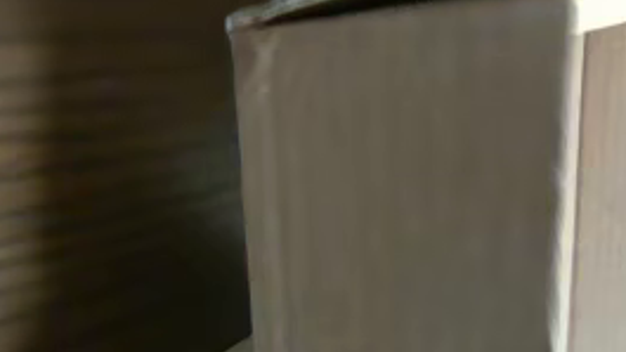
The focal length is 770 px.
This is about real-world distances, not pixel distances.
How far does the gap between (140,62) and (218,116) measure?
0.120 ft

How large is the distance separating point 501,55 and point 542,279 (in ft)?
0.094

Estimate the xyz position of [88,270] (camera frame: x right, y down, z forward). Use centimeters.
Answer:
(-5.0, 2.1, 16.7)

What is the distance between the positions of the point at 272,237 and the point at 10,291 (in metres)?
0.066

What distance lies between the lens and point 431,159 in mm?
100

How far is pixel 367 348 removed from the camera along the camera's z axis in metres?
0.109

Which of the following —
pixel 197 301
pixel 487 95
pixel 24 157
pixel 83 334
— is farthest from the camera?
pixel 197 301

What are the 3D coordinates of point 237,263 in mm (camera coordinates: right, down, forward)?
(-23, 27, 233)

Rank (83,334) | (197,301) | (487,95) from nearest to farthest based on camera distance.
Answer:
(487,95) < (83,334) < (197,301)

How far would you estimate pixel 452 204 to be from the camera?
10.1 cm

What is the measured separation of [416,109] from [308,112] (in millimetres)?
15

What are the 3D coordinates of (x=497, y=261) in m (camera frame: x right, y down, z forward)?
(0.023, 0.011, 0.100)

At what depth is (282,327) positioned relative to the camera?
0.372ft

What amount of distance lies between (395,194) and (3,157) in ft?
0.234

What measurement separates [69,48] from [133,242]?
5.7 centimetres

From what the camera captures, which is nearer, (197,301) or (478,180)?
(478,180)

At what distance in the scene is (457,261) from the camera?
0.335 ft

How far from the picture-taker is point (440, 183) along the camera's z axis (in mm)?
101

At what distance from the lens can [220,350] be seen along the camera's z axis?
248 mm

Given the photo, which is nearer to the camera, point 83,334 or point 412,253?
point 412,253

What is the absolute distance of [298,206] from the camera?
0.108 m

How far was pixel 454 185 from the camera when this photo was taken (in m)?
0.100

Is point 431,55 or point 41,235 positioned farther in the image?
point 41,235
